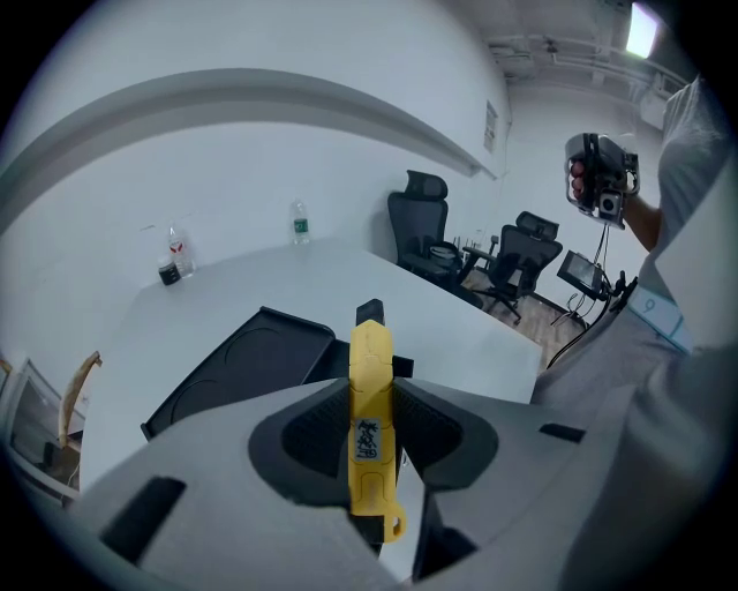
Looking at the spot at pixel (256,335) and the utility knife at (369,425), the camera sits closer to the utility knife at (369,425).
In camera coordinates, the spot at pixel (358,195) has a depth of 929 mm.
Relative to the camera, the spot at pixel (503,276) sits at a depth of 1318 mm.
